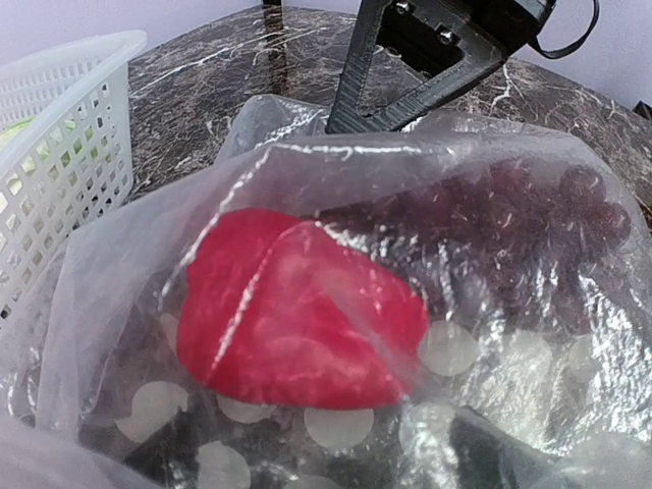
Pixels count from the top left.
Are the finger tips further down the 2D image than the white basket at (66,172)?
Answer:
yes
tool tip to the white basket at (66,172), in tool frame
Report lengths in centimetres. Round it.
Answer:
left 13 centimeters; up 6 centimeters; forward 8 centimeters
